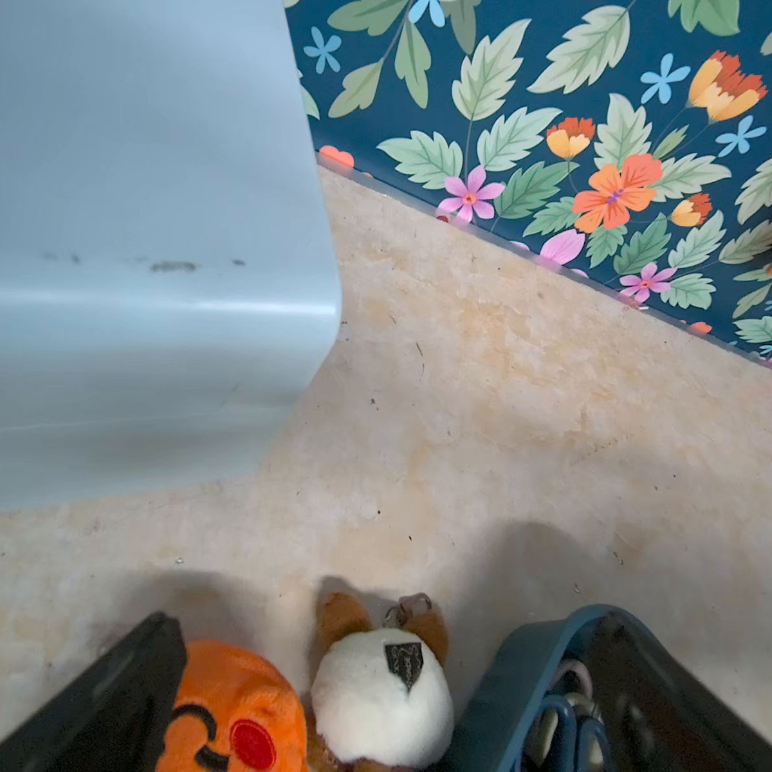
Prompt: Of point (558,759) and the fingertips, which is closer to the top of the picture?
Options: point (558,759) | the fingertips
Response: the fingertips

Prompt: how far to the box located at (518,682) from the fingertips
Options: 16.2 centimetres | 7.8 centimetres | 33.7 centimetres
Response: 16.2 centimetres

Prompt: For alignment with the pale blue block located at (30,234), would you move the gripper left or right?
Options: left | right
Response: left

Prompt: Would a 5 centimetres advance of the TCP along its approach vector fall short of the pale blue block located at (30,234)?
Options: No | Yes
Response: No

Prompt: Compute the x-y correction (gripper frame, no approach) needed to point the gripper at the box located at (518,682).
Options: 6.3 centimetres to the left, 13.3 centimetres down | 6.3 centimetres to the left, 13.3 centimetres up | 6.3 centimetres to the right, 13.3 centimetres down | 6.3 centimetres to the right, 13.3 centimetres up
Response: 6.3 centimetres to the right, 13.3 centimetres down

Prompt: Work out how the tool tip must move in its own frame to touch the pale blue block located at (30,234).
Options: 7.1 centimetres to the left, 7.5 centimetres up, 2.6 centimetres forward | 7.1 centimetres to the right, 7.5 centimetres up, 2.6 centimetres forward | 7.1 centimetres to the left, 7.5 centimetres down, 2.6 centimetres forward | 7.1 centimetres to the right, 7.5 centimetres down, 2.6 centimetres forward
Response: 7.1 centimetres to the left, 7.5 centimetres up, 2.6 centimetres forward

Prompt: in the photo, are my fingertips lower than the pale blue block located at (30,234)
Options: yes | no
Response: yes

